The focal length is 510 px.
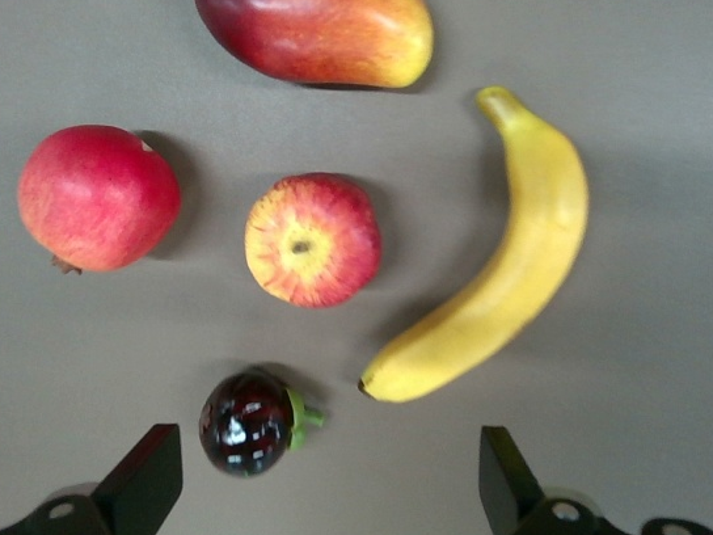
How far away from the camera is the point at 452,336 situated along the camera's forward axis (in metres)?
0.285

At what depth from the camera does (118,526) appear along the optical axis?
0.115m

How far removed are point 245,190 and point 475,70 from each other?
0.494 ft

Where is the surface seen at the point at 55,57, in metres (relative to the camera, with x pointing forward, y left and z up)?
(0.302, 0.180, 0.126)

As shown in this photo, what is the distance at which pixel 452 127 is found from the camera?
0.288 m

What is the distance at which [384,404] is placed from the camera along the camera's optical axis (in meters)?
0.336

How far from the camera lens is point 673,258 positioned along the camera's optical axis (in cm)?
29.2

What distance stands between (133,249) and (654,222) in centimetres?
29.2

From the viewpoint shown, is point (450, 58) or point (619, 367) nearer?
point (450, 58)

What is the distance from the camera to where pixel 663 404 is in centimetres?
31.4

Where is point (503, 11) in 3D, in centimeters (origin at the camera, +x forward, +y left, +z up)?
(26.9, -7.9, 13.8)

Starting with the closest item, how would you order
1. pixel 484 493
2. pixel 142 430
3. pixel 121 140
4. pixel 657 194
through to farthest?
1. pixel 484 493
2. pixel 121 140
3. pixel 657 194
4. pixel 142 430

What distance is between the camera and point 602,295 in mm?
302

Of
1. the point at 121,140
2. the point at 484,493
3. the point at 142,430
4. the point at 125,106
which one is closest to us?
the point at 484,493

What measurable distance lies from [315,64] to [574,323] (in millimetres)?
212

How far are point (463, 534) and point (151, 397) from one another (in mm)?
237

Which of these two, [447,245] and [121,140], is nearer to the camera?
[121,140]

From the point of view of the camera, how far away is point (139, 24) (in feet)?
0.958

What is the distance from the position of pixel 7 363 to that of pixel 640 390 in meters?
0.427

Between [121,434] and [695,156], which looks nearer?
[695,156]

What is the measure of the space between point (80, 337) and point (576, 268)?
327 mm

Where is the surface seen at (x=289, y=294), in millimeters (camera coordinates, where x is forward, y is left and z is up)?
(258, 34, -14)

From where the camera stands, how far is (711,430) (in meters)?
0.315
